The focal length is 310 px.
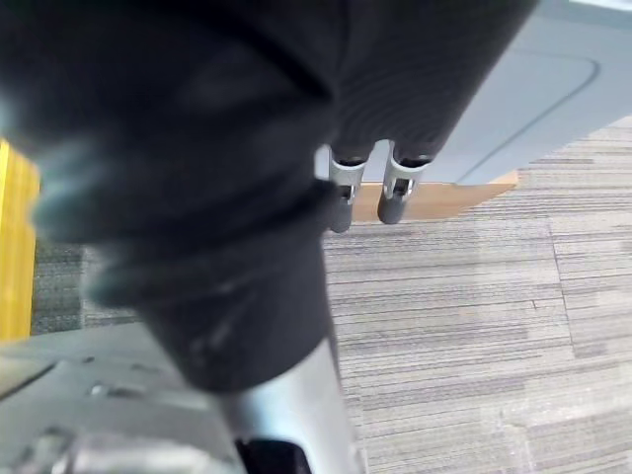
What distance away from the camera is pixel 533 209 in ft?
2.27

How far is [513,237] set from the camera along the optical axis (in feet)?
2.21

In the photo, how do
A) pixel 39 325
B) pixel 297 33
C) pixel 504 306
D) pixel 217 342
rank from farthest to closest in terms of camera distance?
pixel 504 306
pixel 39 325
pixel 217 342
pixel 297 33

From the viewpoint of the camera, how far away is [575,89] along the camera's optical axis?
26.9cm

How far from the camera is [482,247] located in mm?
661

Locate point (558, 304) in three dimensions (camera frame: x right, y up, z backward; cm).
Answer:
(55.1, -11.4, -66.4)

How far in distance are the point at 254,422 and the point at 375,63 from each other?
0.10 m

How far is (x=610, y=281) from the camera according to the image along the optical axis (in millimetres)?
692

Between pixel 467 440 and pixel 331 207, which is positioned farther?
pixel 467 440

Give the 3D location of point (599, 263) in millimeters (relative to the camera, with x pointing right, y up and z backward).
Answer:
(673, -27, -695)

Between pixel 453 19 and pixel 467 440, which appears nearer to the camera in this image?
pixel 453 19

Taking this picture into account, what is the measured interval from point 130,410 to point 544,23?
345 millimetres

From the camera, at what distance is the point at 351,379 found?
1.887ft

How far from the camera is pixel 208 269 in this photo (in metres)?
0.07

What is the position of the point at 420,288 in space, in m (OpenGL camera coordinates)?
(0.240, -0.075, -0.625)

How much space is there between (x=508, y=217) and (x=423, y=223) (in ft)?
0.66

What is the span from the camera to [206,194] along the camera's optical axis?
7.1cm

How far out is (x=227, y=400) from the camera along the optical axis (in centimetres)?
9.4

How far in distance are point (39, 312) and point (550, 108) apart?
72.4cm

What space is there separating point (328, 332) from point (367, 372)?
0.53 m

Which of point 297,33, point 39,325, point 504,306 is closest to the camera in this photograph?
point 297,33

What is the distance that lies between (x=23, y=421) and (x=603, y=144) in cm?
112.0

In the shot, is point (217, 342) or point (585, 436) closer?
point (217, 342)
